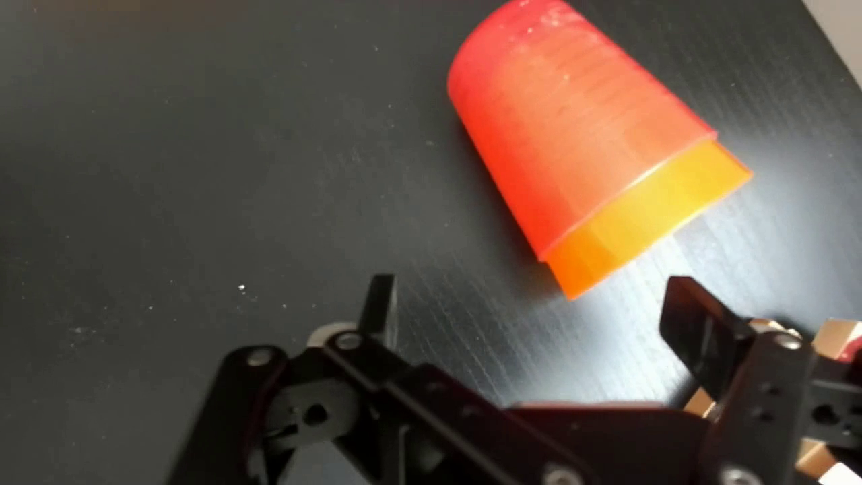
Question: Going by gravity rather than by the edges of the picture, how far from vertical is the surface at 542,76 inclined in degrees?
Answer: 67

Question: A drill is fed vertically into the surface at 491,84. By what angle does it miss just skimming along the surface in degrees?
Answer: 44

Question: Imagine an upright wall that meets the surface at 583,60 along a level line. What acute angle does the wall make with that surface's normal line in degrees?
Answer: 20

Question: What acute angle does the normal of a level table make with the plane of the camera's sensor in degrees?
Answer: 84

